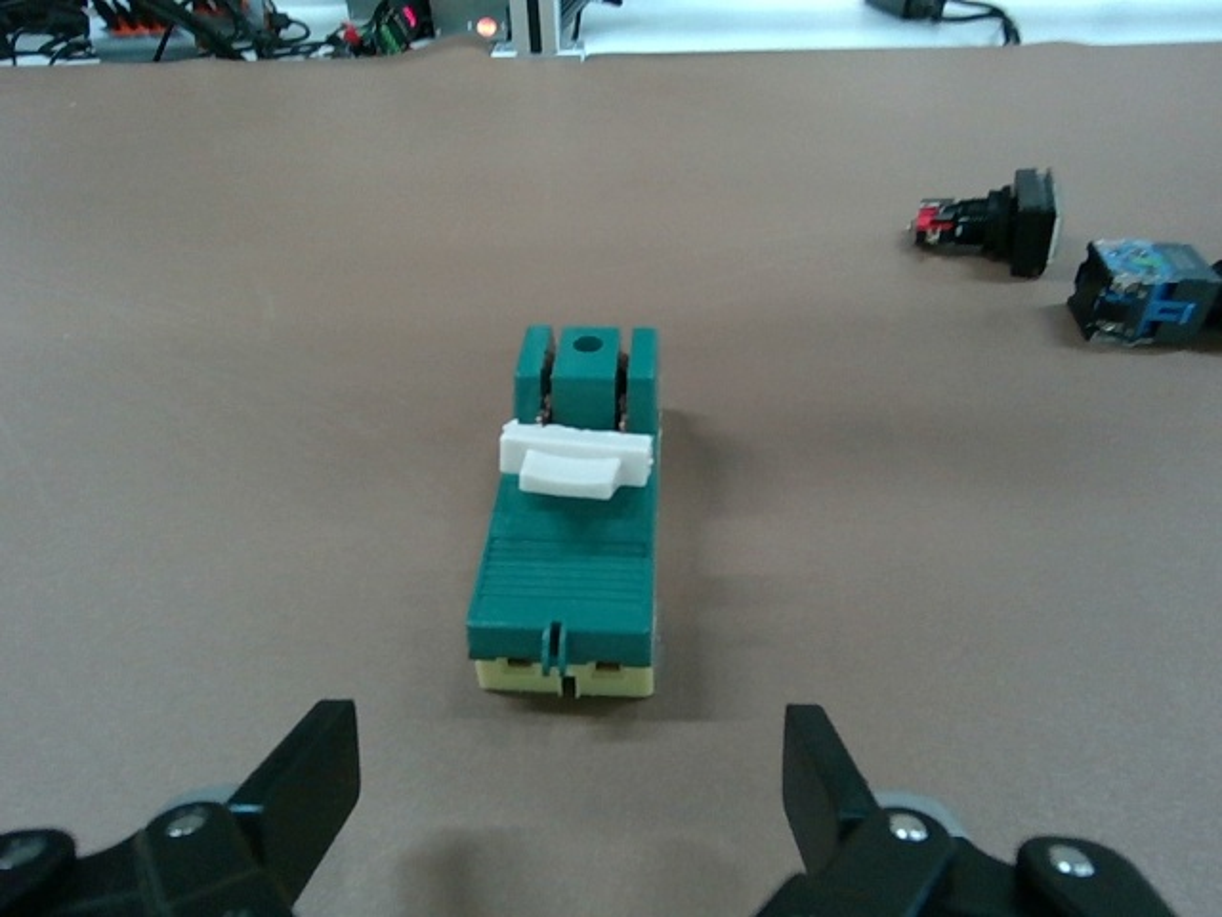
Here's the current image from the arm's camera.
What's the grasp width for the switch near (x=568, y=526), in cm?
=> Probably around 4 cm.
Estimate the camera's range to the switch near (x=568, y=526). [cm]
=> Looks like 19 cm.
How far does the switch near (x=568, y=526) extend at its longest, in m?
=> It's 0.11 m long.
